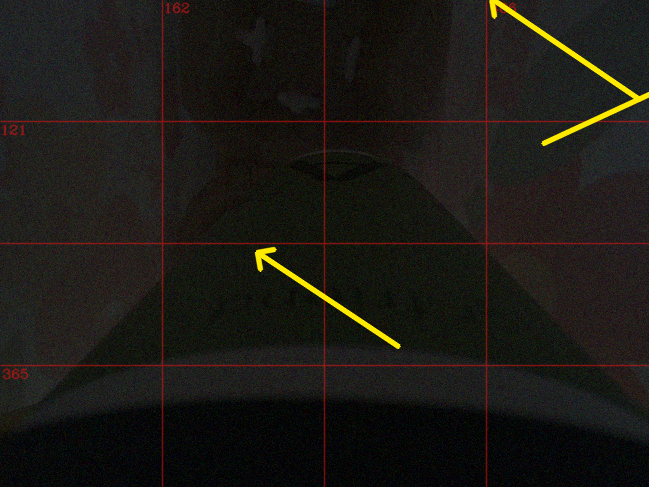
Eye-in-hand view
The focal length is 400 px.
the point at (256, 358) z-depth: 4.8 centimeters
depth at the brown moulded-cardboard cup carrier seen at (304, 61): 14.5 centimeters
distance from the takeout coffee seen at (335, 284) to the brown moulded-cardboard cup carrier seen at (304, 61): 11.3 centimeters
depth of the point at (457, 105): 15.2 centimeters
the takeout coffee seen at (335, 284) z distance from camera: 5.9 centimeters
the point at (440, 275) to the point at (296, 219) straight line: 3.1 centimeters
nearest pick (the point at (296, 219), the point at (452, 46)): The point at (296, 219)
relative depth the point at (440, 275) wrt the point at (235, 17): -7.5 centimeters
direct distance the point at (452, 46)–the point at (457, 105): 2.1 centimeters
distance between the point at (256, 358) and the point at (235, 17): 13.3 centimeters
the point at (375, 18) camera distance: 13.9 centimeters
